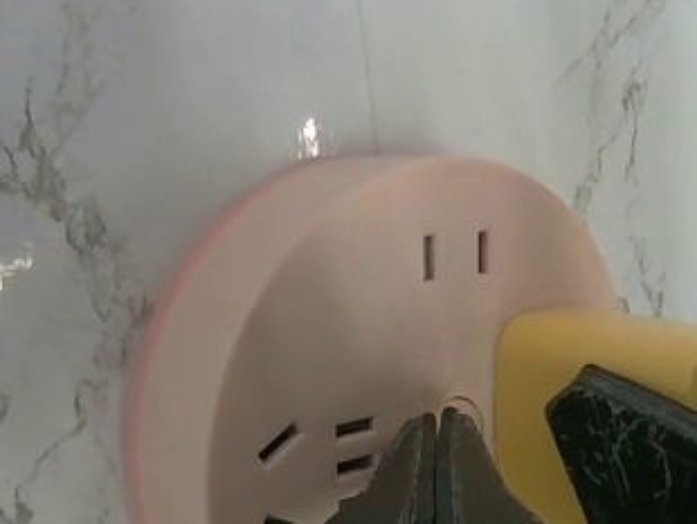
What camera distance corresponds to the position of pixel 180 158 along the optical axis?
0.507 feet

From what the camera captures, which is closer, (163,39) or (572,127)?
(163,39)

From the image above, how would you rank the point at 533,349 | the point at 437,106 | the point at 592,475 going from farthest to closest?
1. the point at 437,106
2. the point at 533,349
3. the point at 592,475

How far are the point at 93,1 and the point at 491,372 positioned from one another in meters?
0.090

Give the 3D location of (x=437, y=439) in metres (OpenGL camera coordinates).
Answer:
(0.014, -0.027, -0.132)

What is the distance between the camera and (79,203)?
145 millimetres

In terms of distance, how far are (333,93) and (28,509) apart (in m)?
0.091

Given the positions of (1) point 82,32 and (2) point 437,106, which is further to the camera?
(2) point 437,106

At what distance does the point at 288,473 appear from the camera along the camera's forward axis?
13.8 centimetres

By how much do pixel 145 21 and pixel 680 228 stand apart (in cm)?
15.9

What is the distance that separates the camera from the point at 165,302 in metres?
0.153

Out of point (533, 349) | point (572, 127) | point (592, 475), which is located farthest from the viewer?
point (572, 127)

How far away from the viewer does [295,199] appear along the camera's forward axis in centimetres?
14.9

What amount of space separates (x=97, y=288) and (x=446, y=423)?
0.060 meters

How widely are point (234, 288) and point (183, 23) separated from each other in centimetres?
4.8

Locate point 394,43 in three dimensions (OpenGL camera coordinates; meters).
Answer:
(0.010, 0.043, -0.179)

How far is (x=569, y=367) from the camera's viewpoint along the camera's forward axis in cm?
14.6

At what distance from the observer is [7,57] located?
138mm

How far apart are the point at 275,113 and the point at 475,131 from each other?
5.0 cm

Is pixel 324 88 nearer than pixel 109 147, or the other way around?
pixel 109 147

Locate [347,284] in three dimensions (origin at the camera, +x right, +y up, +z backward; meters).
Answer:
(0.000, -0.004, -0.140)

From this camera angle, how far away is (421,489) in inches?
4.27

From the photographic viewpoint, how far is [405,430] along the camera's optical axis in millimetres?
136
